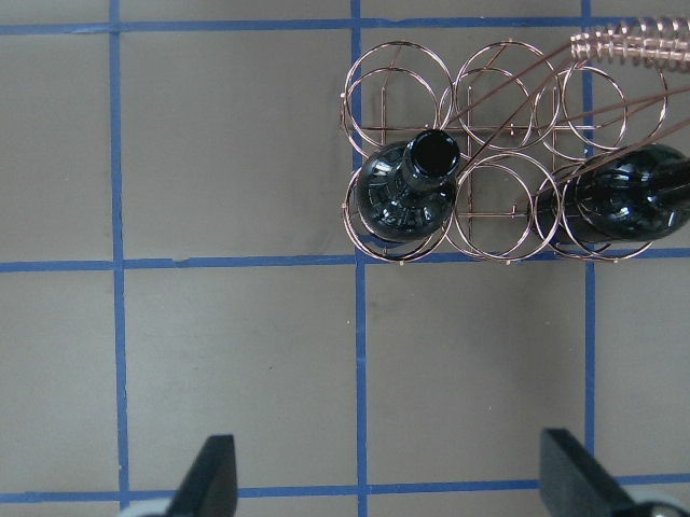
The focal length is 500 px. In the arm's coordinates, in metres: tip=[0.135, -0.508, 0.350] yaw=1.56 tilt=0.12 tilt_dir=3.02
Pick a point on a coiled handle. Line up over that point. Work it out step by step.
Coiled handle: at (654, 42)
Going straight down, the gripper lands at: (356, 324)
Gap right in the picture ≈ 0.107 m
Gap up in the picture ≈ 0.139 m
Picture right, in the arm's axes = (cos(yaw), sin(yaw)) = (cos(1.56), sin(1.56)) = (0.011, 1.000)
Picture up, in the arm's axes = (-sin(yaw), cos(yaw)) = (-1.000, 0.011)
Move = gap right · picture right + gap up · picture up = 0.107 · (0.011, 1.000) + 0.139 · (-1.000, 0.011) = (-0.138, 0.109) m
New position = tip + move = (0.135, -0.508) + (-0.138, 0.109) = (-0.003, -0.399) m
Distance to move = √((-0.138)² + 0.109²) = 0.176 m
Lined up before the move (within 0.02 m)? 0.176 ≥ 0.02, so no
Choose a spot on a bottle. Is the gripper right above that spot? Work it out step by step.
Bottle: at (423, 167)
Going straight down, the gripper lands at: (356, 324)
Gap right in the picture ≈ 0.029 m
Gap up in the picture ≈ 0.107 m
Picture right, in the arm's axes = (cos(yaw), sin(yaw)) = (cos(1.56), sin(1.56)) = (0.011, 1.000)
Picture up, in the arm's axes = (-sin(yaw), cos(yaw)) = (-1.000, 0.011)
Move = gap right · picture right + gap up · picture up = 0.029 · (0.011, 1.000) + 0.107 · (-1.000, 0.011) = (-0.107, 0.030) m
New position = tip + move = (0.135, -0.508) + (-0.107, 0.030) = (0.028, -0.478) m
Distance to move = √((-0.107)² + 0.030²) = 0.111 m
Lined up (within 0.02 m)? 0.111 ≥ 0.02, so no
